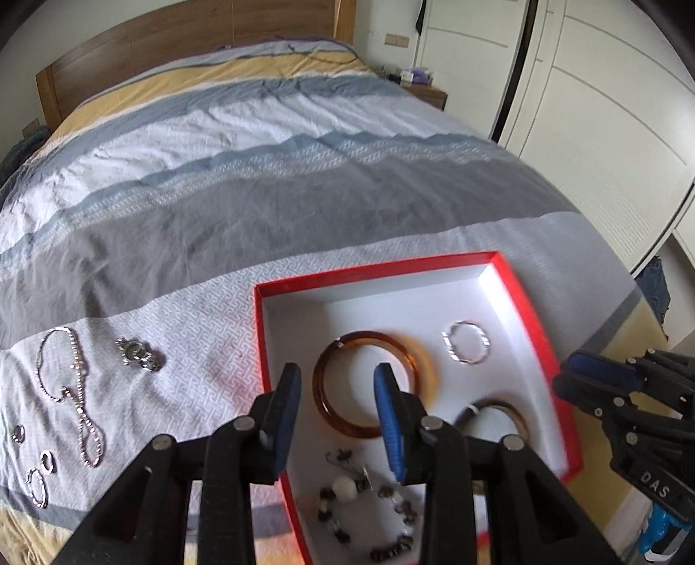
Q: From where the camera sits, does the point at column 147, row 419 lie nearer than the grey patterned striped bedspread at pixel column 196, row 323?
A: yep
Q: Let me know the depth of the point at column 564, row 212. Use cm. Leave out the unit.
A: 37
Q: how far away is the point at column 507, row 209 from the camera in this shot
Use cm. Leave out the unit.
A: 33
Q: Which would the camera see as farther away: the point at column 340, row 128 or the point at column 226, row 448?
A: point at column 340, row 128
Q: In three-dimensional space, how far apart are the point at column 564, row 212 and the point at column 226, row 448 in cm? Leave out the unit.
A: 54
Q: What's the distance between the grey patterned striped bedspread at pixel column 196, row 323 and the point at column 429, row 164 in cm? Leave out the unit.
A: 37
